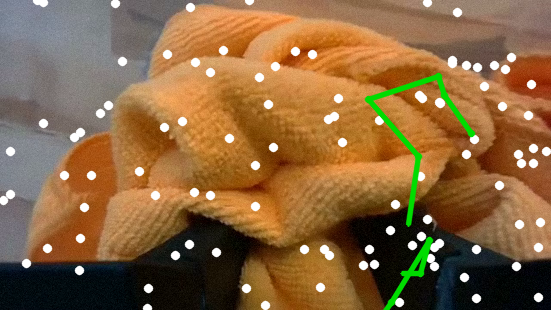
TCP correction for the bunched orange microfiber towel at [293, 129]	1 centimeter left / 4 centimeters up.
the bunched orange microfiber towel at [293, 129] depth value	7 centimeters.
